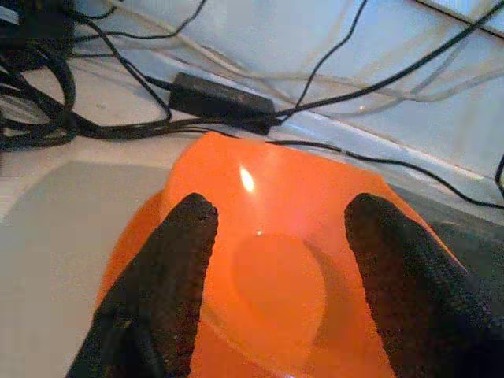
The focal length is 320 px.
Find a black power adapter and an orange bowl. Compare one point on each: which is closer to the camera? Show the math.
Black power adapter: pixel (197, 96), depth ≈ 38.8 cm
Orange bowl: pixel (286, 313), depth ≈ 21.0 cm
Comparison: 21.0 < 38.8
Closer: orange bowl
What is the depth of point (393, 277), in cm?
7.4
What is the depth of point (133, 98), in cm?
37.1
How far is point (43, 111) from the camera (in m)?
0.282
